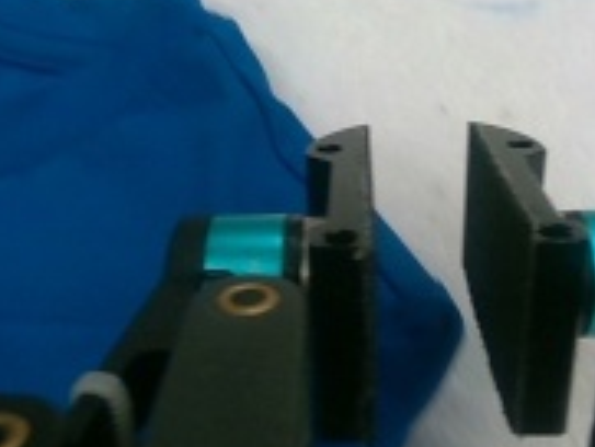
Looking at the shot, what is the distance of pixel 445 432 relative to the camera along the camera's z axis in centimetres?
11.6

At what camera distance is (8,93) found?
0.157 metres

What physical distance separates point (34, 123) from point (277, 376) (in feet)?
0.360

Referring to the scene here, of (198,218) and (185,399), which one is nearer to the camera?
(185,399)

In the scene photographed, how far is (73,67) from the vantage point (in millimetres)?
157

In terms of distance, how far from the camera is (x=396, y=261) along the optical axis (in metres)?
0.114

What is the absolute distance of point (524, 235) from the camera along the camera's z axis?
3.17 inches

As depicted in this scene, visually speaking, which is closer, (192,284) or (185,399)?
(185,399)

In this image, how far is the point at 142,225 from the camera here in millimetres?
138

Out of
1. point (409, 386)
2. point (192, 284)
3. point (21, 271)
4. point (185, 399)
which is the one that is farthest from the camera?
point (21, 271)

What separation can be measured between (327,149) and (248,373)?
0.156ft

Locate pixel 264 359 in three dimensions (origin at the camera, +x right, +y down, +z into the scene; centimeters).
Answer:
(-0.3, 1.2, 6.3)

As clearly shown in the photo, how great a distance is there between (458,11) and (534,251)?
92 mm

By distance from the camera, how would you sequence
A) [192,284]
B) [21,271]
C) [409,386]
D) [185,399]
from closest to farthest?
[185,399] → [192,284] → [409,386] → [21,271]

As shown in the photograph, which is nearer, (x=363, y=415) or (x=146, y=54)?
(x=363, y=415)

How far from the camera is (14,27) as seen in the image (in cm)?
16.5

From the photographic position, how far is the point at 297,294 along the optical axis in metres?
0.072

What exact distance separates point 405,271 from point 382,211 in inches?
0.98

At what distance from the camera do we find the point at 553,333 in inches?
3.16

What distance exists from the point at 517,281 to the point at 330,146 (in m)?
0.034

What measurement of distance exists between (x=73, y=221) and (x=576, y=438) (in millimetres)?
98

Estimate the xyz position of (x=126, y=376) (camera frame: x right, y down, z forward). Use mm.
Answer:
(-16, 15, 71)

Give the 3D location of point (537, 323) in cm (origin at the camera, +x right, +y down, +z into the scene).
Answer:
(2.7, 1.1, 8.0)
